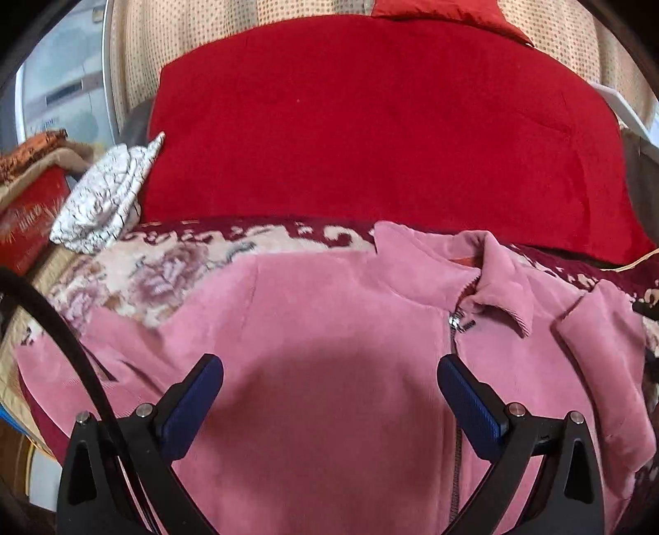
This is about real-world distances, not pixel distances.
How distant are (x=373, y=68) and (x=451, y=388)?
1.807 feet

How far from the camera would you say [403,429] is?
0.517ft

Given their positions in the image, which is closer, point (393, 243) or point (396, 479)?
point (396, 479)

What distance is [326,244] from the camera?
33.1cm

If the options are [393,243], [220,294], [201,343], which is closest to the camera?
[201,343]

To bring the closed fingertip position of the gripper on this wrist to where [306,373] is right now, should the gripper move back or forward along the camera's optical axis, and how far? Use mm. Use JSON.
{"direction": "forward", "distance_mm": 63}

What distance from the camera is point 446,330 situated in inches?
8.21

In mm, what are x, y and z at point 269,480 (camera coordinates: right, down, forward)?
(-40, 134, 131)

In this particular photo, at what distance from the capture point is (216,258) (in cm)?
32.3

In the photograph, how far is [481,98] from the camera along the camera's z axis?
1.092 ft

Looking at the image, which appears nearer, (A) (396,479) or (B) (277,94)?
(A) (396,479)

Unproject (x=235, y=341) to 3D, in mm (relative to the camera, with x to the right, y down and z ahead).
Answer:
(-79, 50, 202)

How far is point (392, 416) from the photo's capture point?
0.547 feet

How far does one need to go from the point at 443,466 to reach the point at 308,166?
1.493 ft

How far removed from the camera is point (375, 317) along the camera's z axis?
23.2cm

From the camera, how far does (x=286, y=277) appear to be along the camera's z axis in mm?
245

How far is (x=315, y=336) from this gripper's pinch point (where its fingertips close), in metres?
0.088

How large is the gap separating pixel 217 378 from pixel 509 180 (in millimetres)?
512

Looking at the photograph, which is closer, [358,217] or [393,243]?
[393,243]

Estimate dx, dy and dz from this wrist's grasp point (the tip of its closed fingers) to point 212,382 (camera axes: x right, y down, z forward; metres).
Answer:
(-0.052, 0.010, -0.031)

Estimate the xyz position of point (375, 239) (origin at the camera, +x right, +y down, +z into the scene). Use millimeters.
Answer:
(52, -48, 271)

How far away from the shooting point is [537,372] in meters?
0.152

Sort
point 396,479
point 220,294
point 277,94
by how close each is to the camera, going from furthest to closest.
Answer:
point 277,94, point 220,294, point 396,479

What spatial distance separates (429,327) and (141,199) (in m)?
0.674

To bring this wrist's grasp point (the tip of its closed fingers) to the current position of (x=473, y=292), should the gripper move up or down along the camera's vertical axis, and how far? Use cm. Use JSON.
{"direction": "up", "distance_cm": 2.5}

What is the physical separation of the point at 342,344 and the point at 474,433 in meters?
0.149

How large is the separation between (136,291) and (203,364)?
0.947 ft
